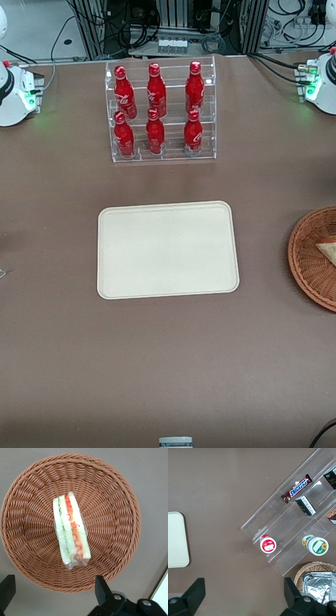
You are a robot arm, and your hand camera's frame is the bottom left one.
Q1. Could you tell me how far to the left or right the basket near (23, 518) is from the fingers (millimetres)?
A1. 89 millimetres left, roughly.

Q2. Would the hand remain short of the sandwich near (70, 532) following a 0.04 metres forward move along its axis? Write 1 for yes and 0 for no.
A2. 1

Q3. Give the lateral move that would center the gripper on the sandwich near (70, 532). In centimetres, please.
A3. Close to 2.0 centimetres right.

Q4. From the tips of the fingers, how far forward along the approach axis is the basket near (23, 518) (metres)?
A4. Approximately 0.174 metres.

